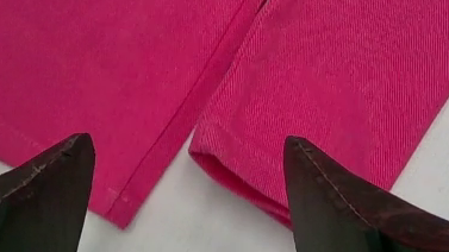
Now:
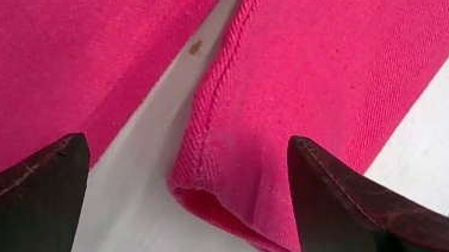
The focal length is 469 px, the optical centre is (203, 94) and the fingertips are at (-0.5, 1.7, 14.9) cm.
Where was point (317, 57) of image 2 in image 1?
[324, 79]
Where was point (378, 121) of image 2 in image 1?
[401, 129]
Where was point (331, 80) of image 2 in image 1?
[343, 95]
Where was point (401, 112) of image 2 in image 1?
[426, 121]
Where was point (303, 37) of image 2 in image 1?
[305, 65]
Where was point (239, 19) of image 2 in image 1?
[239, 53]
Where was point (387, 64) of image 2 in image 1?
[401, 81]
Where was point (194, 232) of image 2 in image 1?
[252, 224]
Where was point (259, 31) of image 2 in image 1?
[258, 60]
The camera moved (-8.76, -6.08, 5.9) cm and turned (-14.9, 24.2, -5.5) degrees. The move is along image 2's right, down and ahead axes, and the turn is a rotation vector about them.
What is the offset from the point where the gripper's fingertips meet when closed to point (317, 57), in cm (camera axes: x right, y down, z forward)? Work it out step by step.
In image 1: (324, 79)
Lens distortion: small
Corrected for the turn = (324, 79) rotated by (14.9, -24.2, 5.5) degrees = (130, -45)
Parallax in x = 130 − 317 = -187 px
Pixels from centre = 130 − 203 = -73 px
Depth = (focal length × move right − pixels from centre × move ahead) / parallax = (469 × (-8.76) − (-73) × 5.9) / (-187) = (-4108.44 − (-430.7)) / (-187) = -3677.74 / (-187) = 19.7 cm
Right of the camera = (x − centre x) × depth / focal length = (317 − 203) × 19.7 / 469 = 4.8 cm
Down from the camera = (y − centre y) × depth / focal length = (57 − 94) × 19.7 / 469 = -1.6 cm
From the fingertips = (right, down, depth) − fingertips = (4.8, -1.6, 19.7) − (-0.5, 1.7, 14.9) = (5.3, -3.3, 4.8) cm
Between the fingers? no
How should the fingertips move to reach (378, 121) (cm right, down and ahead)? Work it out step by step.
In image 1: (401, 129)
Lens distortion: small
Corrected for the turn = (401, 129) rotated by (14.9, -24.2, 5.5) degrees = (194, 15)
Parallax in x = 194 − 378 = -184 px
Pixels from centre = 194 − 203 = -9 px
Depth = (focal length × move right − pixels from centre × move ahead) / parallax = (469 × (-8.76) − (-9) × 5.9) / (-184) = (-4108.44 − (-53.1)) / (-184) = -4055.34 / (-184) = 22.0 cm
Right of the camera = (x − centre x) × depth / focal length = (378 − 203) × 22.0 / 469 = 8.2 cm
Down from the camera = (y − centre y) × depth / focal length = (121 − 94) × 22.0 / 469 = 1.3 cm
From the fingertips = (right, down, depth) − fingertips = (8.2, 1.3, 22.0) − (-0.5, 1.7, 14.9) = (8.7, -0.4, 7.1) cm
Between the fingers? no
